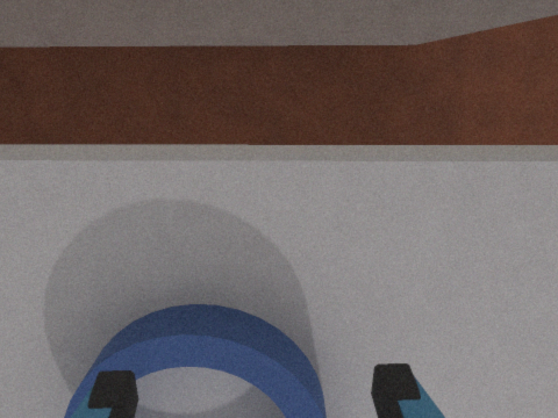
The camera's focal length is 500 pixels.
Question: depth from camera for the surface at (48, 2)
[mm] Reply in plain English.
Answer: The surface at (48, 2) has a depth from the camera of 336 mm.

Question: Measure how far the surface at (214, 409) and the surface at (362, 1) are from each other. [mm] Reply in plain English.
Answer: A straight line from the surface at (214, 409) to the surface at (362, 1) would be 275 mm long.

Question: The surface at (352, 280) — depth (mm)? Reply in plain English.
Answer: Along the camera's viewing axis, the surface at (352, 280) is 193 mm out.

